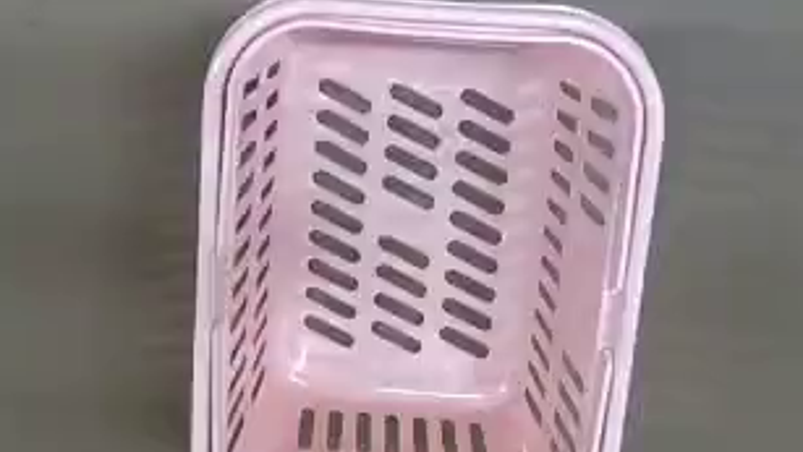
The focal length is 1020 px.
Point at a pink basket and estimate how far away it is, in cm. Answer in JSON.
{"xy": [427, 189], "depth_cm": 59.7}
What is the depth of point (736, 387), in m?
0.613
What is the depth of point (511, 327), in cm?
61.3
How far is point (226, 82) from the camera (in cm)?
44.1
